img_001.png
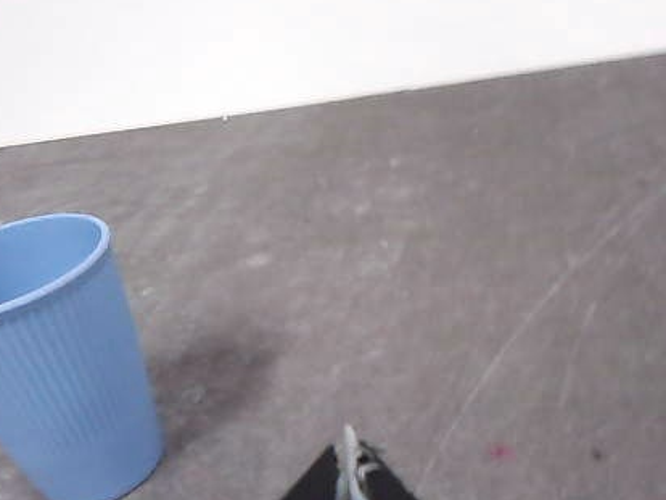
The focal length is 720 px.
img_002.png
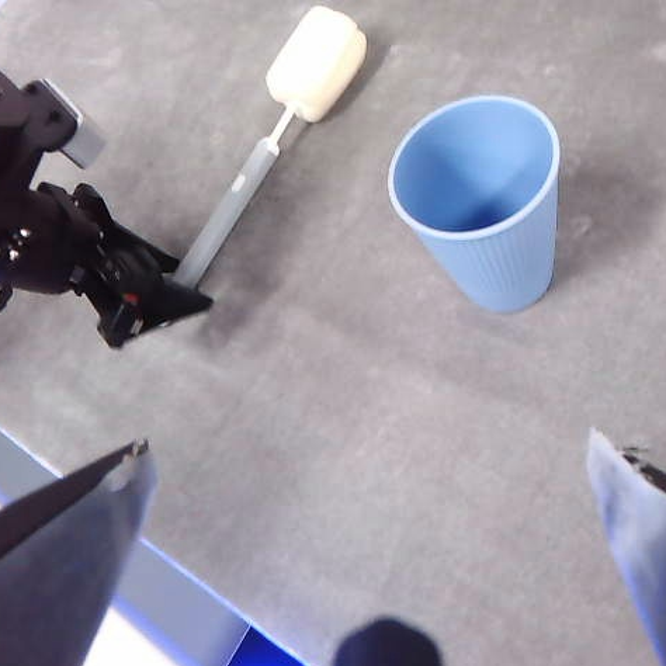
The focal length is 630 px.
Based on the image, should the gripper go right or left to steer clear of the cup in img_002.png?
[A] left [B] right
A

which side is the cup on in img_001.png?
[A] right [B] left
B

